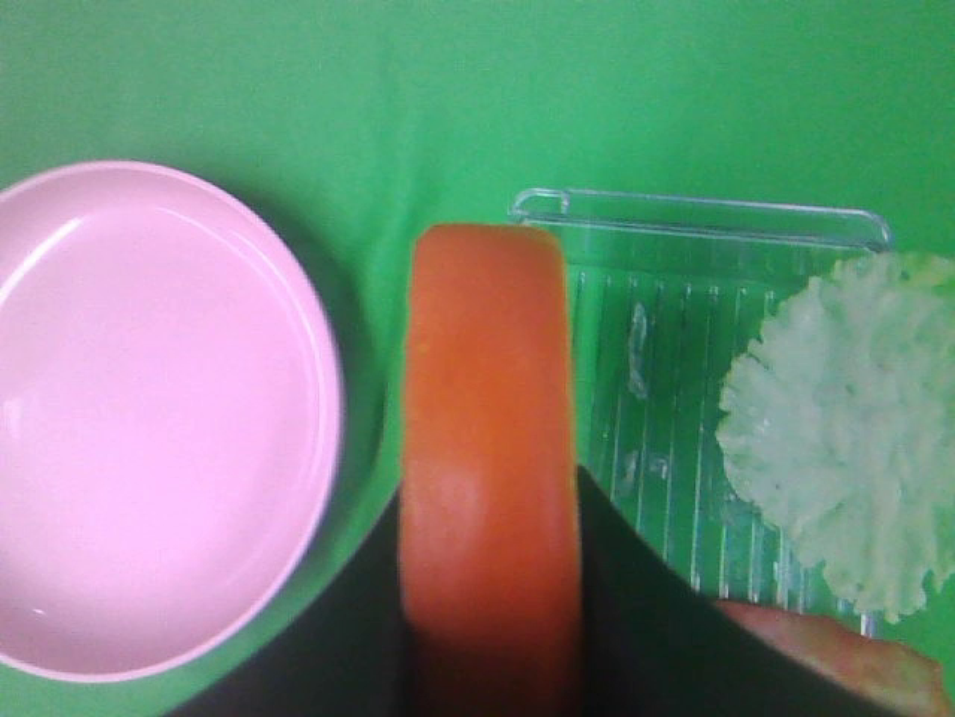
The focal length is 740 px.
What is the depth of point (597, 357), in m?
0.309
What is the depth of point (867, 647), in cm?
23.5
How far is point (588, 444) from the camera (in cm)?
30.6
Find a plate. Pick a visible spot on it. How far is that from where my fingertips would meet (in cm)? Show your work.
Where the fingertips would meet: pixel (479, 525), depth ~ 12.0 cm
Plate: pixel (170, 372), depth ~ 32.5 cm
Forward = object depth - fingertip depth = 32.5 - 12.0 = 20.5 cm
Right of the fingertips ~ -13.3 cm
Down from the fingertips ~ -1.3 cm
Distance = sqrt(forward**2 + right**2 + down**2) = sqrt(20.5**2 + (-13.3)**2 + (-1.3)**2) = 24.5 cm
